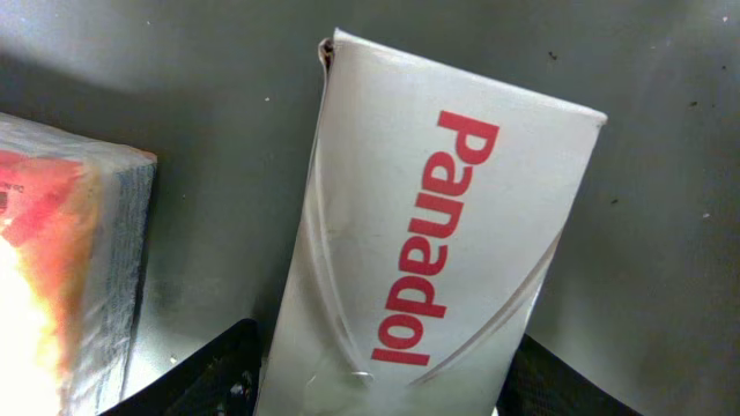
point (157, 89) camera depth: 0.075 m
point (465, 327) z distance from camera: 0.073 m
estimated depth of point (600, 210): 0.091 m
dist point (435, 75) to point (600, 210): 0.058 m
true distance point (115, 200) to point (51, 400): 0.037 m
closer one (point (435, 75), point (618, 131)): point (435, 75)
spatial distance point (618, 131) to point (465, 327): 0.058 m
